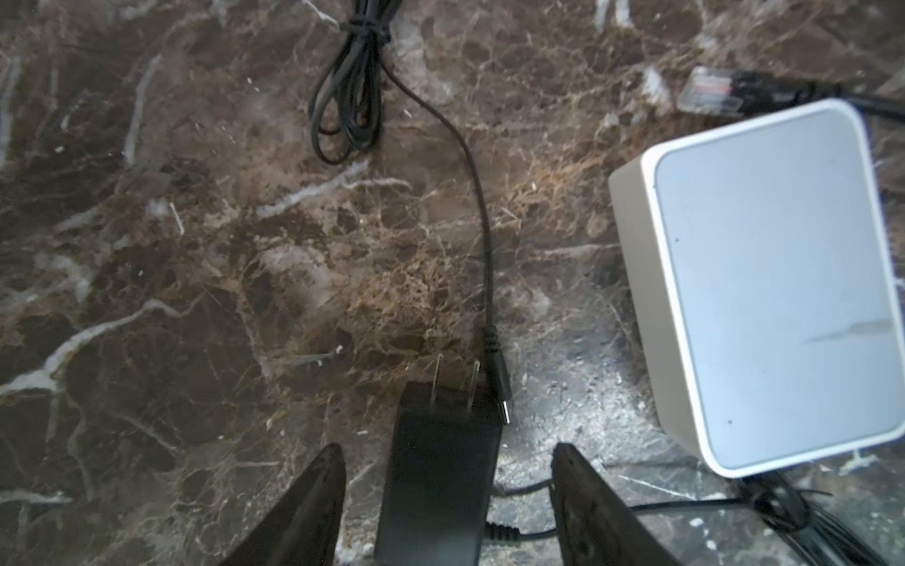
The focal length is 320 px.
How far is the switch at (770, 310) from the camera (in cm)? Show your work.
True size ≈ 10.3 cm
Edge pixels: (730, 124), (803, 462)
Size in pixels = √((803 − 730)² + (462 − 124)²) = 346 px
Depth = focal length × true size ÷ size in pixels = 320 × 10.3 ÷ 346 = 9.5 cm
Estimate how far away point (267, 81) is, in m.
0.123
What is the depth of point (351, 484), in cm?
12.7
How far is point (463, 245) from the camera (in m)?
0.123
